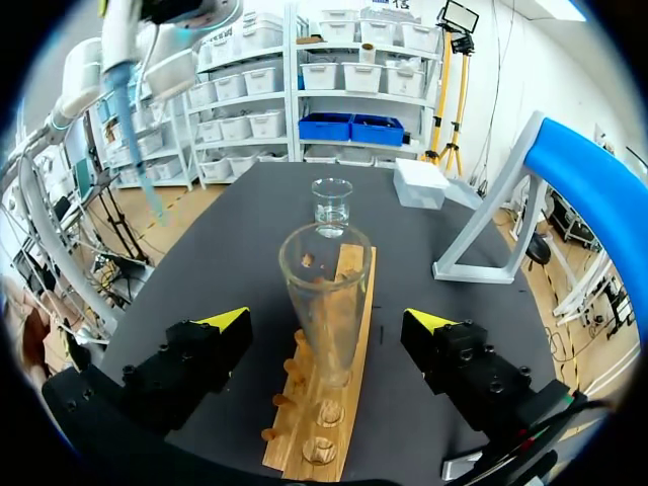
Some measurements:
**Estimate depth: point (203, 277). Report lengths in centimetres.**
It's 29.1 cm away.

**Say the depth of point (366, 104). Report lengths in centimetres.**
I'd say 184.7 cm.

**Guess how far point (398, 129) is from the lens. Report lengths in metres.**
Close to 1.439 m.

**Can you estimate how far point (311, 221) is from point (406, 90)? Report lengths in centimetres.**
Around 152.3 cm.

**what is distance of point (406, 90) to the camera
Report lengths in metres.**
Depth: 1.273 m.

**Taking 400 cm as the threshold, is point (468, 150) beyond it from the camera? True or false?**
false

